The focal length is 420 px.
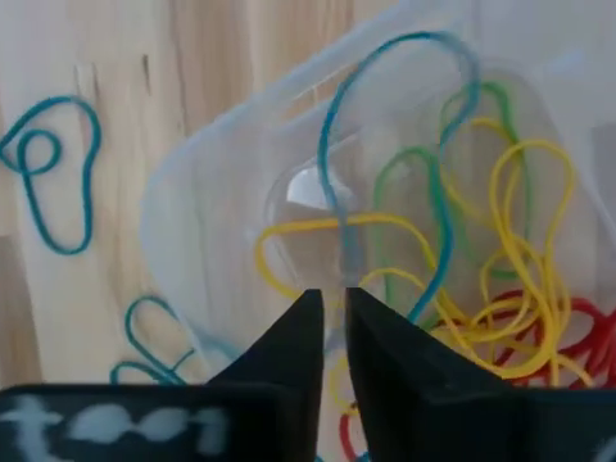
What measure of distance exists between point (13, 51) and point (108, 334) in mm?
145

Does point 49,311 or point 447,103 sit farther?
point 49,311

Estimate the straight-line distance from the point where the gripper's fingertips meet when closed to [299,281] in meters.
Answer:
0.076

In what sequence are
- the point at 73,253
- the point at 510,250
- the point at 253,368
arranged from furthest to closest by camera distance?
1. the point at 73,253
2. the point at 510,250
3. the point at 253,368

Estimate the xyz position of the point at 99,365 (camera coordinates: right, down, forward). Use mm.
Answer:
(-107, 69, 209)

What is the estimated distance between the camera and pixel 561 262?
164 mm

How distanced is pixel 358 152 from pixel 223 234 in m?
0.070

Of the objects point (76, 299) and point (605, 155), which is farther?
point (76, 299)

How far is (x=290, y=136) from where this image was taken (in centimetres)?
17.8

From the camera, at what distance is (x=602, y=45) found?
0.153m

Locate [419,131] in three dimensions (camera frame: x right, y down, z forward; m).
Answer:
(0.044, -0.040, 0.168)

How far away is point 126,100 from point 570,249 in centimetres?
19.9

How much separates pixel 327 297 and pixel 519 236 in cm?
8.1

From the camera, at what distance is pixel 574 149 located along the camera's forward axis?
15.9 centimetres

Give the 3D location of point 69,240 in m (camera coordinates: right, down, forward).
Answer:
(-0.119, 0.005, 0.203)

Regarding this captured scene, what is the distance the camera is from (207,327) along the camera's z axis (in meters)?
0.196

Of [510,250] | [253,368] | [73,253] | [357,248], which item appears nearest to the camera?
[253,368]

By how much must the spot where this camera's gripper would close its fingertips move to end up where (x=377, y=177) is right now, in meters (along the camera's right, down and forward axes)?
(0.021, -0.042, 0.064)

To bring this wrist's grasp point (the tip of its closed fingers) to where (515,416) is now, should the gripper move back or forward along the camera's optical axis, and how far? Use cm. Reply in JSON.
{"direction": "back", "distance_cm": 7.2}

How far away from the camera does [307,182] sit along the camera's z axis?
17.9 cm

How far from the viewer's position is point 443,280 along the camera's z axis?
171mm

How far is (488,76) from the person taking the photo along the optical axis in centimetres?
16.1

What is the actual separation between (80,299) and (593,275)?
0.232 metres

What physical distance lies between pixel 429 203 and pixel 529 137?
44mm

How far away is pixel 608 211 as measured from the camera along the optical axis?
0.159 metres

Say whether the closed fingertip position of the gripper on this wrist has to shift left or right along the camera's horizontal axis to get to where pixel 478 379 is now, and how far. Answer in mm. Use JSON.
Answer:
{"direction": "right", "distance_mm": 17}

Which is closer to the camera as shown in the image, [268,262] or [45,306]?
[268,262]
